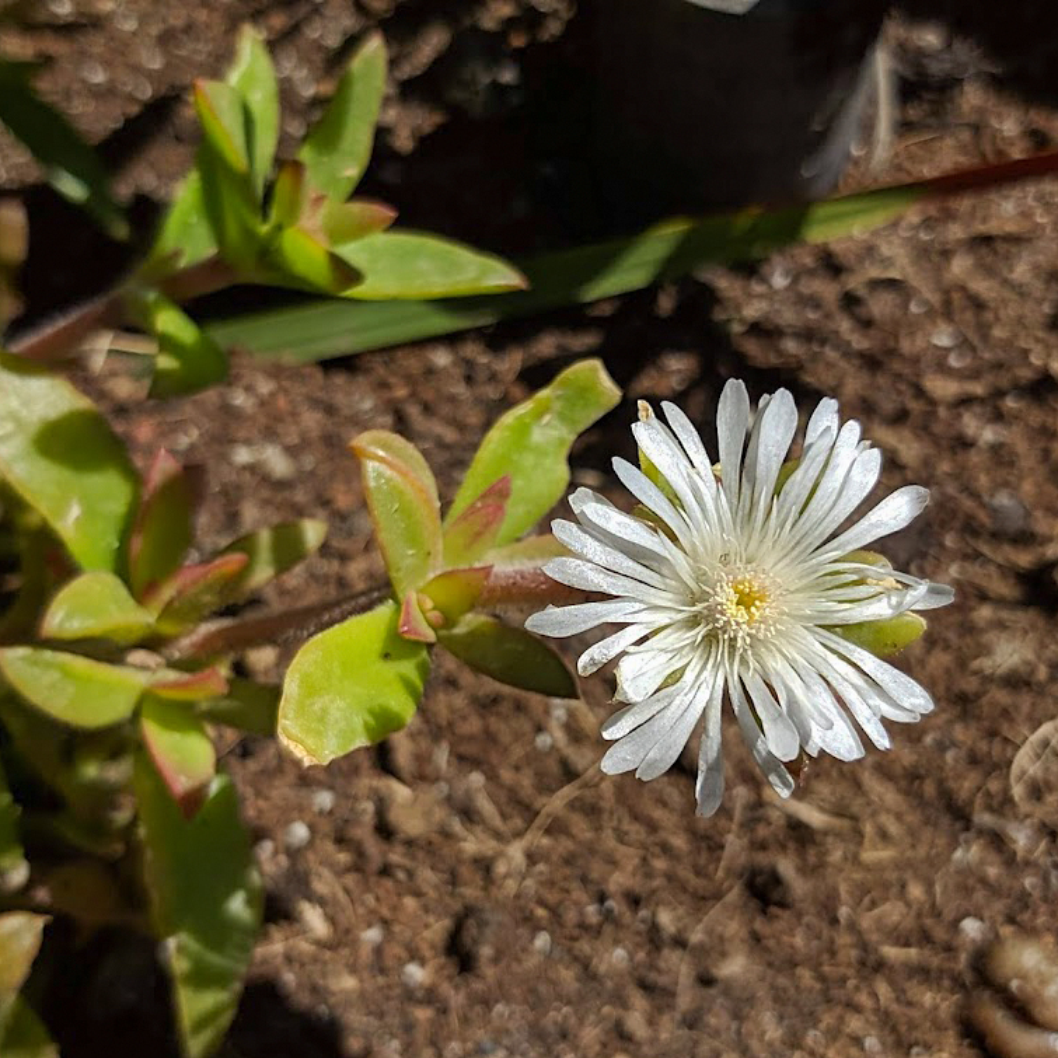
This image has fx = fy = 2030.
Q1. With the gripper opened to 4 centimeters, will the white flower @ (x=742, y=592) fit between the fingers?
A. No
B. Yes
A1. B. Yes

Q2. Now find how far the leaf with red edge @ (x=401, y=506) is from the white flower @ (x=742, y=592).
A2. 1.7 centimeters

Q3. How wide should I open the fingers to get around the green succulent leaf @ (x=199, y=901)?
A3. 0.6 centimeters

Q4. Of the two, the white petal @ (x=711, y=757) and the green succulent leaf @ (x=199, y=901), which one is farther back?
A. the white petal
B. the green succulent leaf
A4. B. the green succulent leaf

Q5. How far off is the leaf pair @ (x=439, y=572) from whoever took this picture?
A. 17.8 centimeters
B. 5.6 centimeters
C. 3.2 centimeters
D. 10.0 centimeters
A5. D. 10.0 centimeters

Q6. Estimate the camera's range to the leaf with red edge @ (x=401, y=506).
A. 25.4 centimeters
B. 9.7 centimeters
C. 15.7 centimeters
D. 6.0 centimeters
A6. B. 9.7 centimeters

